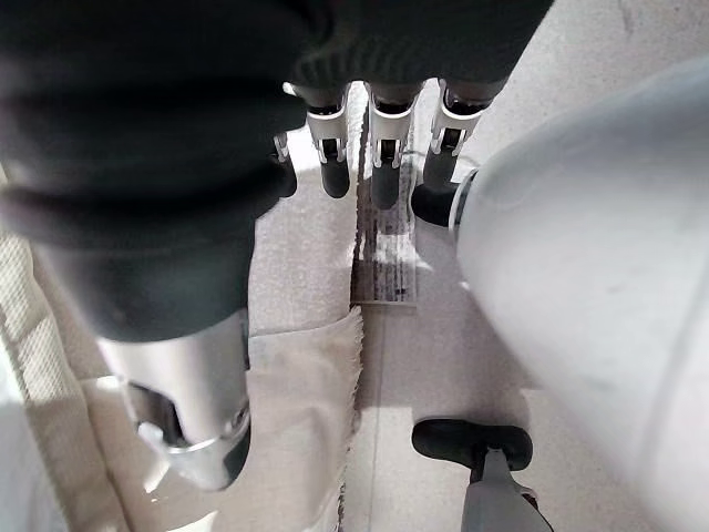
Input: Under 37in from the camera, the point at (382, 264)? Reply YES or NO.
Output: YES
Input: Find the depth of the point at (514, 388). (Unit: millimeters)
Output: 636mm
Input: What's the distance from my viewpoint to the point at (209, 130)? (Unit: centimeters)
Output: 5.9cm
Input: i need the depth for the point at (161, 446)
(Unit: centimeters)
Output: 10.4cm
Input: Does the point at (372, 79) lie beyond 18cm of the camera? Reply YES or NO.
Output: NO
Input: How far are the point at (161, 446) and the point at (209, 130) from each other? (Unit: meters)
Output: 0.092m
